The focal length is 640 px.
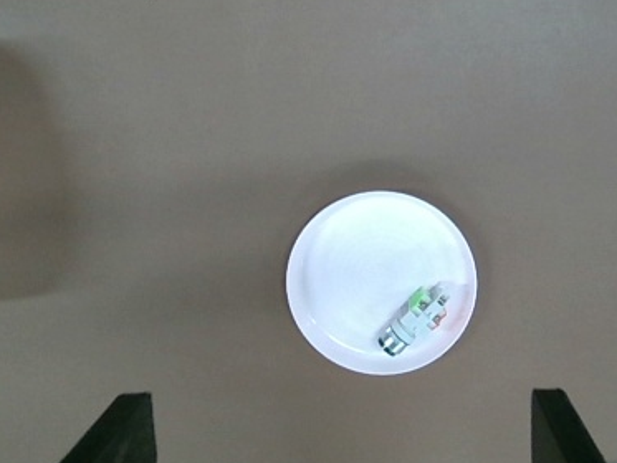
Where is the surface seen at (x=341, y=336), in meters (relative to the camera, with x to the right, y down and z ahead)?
(0.035, 0.104, 0.654)

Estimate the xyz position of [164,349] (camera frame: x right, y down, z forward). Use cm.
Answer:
(-14.4, 11.9, 69.1)

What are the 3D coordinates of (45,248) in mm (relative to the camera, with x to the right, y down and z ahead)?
(-262, 15, 683)

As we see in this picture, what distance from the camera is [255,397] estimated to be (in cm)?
68.9

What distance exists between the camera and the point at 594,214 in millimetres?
595

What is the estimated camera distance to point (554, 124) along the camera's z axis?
1.906 ft

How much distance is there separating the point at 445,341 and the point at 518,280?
9.4 cm

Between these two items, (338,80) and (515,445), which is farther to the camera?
(515,445)

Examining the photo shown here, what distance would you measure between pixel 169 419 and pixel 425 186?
362mm

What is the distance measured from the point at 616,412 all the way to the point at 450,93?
1.202 ft

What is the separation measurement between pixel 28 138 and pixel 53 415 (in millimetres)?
292

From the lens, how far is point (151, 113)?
0.64 m

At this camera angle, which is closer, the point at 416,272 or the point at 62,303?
the point at 416,272

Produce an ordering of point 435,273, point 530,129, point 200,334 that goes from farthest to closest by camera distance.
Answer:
point 200,334
point 435,273
point 530,129

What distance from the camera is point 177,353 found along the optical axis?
689 millimetres

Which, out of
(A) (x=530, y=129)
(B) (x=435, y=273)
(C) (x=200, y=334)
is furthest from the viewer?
(C) (x=200, y=334)

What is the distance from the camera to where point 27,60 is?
641 millimetres

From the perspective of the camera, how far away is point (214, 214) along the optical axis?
65.0 centimetres

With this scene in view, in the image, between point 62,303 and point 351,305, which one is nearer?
point 351,305

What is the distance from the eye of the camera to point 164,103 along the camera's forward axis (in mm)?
632

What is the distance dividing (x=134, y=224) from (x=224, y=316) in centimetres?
12.9

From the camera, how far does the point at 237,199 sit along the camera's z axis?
0.64 meters

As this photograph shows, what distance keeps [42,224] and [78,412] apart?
0.20 meters
